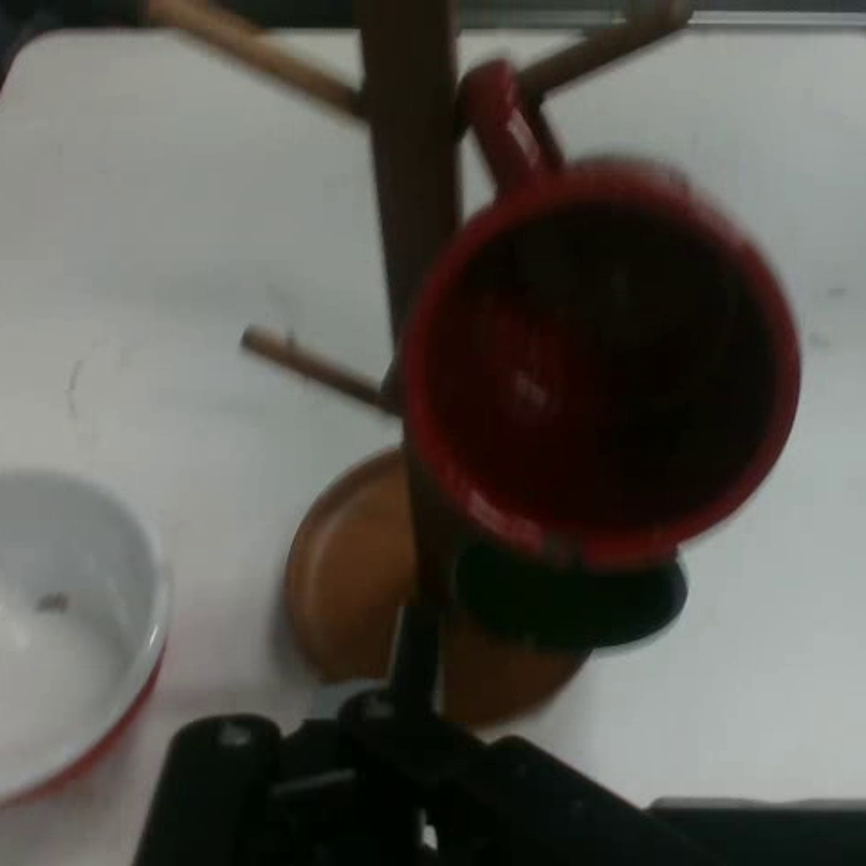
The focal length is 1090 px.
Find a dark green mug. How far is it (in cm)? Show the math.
Position in the image: (571, 599)
Endpoints: (455, 592), (680, 611)
Size in pixels = sqrt((680 - 455)**2 + (611 - 592)**2) = 226 px
Real size ~ 8.5 cm
Distance from the camera = focal length * real size / size in pixels = 1090 * 8.5 / 226 = 41.0 cm
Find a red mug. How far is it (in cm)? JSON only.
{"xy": [599, 361], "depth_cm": 36.3}
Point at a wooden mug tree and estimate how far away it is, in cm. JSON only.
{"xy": [410, 217], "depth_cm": 30.3}
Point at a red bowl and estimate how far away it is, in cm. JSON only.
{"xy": [26, 634], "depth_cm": 50.1}
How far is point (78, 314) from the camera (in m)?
0.631
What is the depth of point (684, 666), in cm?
49.9
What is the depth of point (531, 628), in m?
0.432
